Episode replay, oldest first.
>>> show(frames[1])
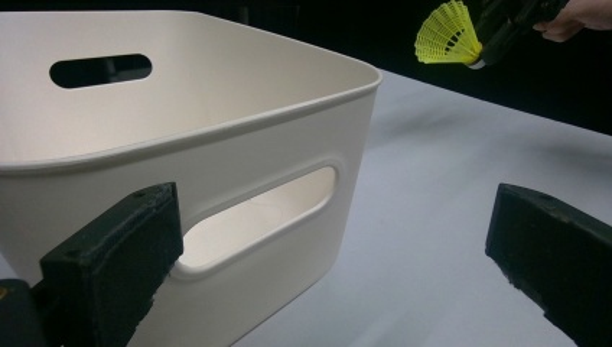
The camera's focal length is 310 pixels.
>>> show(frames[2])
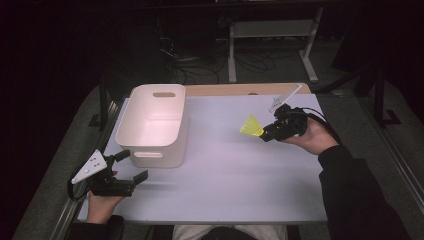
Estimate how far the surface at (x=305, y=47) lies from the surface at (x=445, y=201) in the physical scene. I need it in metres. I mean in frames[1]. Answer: 0.217 metres
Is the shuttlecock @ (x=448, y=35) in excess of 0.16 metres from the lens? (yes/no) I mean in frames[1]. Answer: yes
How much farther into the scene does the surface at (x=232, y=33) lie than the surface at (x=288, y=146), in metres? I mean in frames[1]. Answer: 0.133 metres
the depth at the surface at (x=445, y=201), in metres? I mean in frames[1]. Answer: 0.325 metres
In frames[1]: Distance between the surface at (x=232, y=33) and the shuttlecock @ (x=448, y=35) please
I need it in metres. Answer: 0.221 metres
